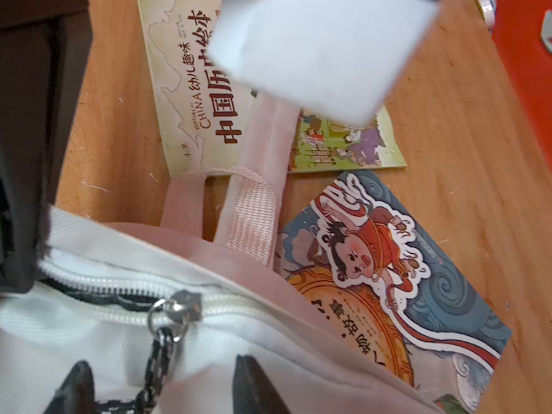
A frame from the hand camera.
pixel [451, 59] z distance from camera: 528 mm
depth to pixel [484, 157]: 474 mm
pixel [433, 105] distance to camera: 471 mm
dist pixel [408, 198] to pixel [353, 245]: 92 mm
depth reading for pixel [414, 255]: 358 mm
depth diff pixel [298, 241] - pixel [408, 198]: -91 mm
